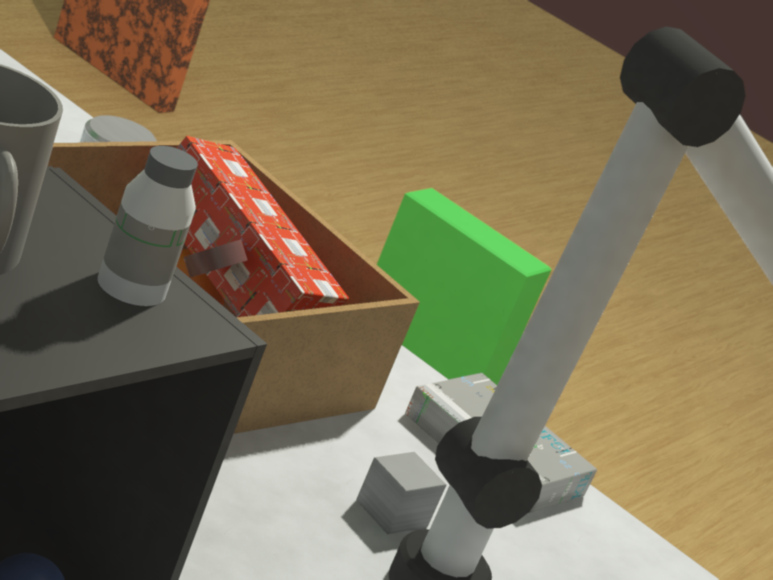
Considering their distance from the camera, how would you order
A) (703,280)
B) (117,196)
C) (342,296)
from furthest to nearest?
1. (703,280)
2. (117,196)
3. (342,296)

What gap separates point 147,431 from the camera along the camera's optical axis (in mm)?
1116

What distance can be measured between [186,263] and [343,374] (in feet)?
0.566

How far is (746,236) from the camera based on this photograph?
1219 mm

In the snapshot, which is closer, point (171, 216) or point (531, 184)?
point (171, 216)

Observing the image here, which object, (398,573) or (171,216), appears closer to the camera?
(171,216)

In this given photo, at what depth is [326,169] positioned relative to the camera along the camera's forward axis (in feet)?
14.173

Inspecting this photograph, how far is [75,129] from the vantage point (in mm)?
1848

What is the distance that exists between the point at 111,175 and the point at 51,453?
0.447 meters

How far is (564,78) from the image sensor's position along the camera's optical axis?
5.776 meters

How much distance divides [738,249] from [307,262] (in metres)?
3.586

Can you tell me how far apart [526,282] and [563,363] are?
1.596m

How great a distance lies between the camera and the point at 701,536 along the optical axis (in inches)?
131.94

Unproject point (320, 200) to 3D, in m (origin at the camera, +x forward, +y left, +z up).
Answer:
(4.137, 0.165, 0.226)

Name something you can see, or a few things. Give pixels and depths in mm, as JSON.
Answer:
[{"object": "block", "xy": [401, 492], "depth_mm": 1357}]

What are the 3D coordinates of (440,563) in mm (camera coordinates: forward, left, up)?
(1289, -42, -214)

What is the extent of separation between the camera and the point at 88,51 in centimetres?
436.6

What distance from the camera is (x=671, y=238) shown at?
477.9cm
